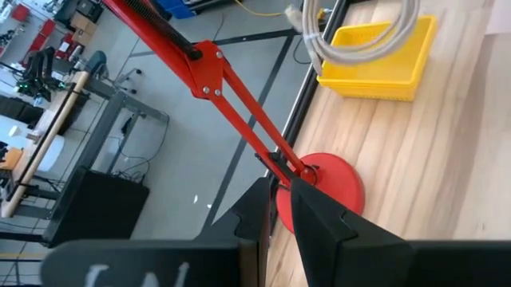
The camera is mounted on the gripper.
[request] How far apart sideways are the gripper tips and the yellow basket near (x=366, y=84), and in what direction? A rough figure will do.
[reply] right 15 cm
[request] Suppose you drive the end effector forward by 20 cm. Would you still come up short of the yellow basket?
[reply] yes
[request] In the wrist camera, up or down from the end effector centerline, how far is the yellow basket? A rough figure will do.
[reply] up 1 cm
